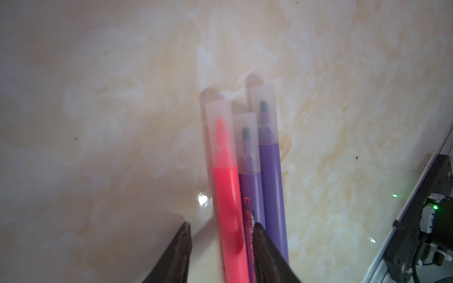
how much distance between gripper fingers and the pale translucent cap @ (220, 157)
42 millimetres
gripper pushed 44 millimetres where it points... still short of the purple pen @ (252, 163)? Return a boolean.
false
Up or down, and how much, to bring the fingers in line with the purple pen @ (252, 163) in the wrist camera picture?
up 32 millimetres
How much do the fingers need to go left or right to get in line with the purple pen @ (252, 163)?
right 21 millimetres
